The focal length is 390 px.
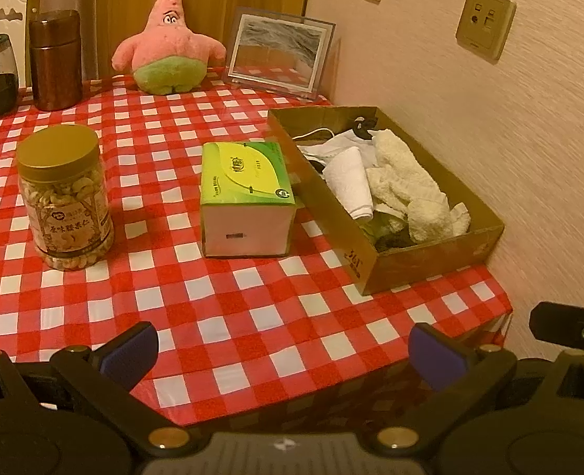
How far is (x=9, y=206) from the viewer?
44.6 cm

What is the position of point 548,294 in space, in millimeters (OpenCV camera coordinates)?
(316, 71, 405)

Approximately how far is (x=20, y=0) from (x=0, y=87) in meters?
0.626

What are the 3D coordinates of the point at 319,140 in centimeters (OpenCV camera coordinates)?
(4.9, -17.0, 67.3)

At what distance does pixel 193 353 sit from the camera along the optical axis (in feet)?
1.135

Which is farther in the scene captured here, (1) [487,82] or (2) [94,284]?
(1) [487,82]

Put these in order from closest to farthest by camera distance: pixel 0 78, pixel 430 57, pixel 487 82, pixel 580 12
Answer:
pixel 580 12 → pixel 487 82 → pixel 430 57 → pixel 0 78

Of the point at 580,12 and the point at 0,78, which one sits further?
the point at 0,78

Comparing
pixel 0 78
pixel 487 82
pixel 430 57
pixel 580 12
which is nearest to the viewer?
pixel 580 12

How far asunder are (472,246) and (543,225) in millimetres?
99

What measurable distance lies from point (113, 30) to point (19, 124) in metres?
0.306

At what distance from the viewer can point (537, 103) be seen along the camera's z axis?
1.251 ft

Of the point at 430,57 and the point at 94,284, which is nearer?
the point at 94,284

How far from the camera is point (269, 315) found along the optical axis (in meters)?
0.393

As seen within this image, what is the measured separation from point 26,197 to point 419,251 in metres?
0.421

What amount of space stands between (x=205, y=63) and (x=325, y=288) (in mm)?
572

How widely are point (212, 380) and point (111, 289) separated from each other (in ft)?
0.504

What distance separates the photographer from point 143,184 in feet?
1.721

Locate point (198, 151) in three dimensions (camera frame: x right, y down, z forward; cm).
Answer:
(-14.9, -13.8, 60.2)

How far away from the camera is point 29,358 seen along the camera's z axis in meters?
0.304

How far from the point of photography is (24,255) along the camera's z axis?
39.4 cm

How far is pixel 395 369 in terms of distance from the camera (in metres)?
0.380

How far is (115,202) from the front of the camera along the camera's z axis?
1.594 ft
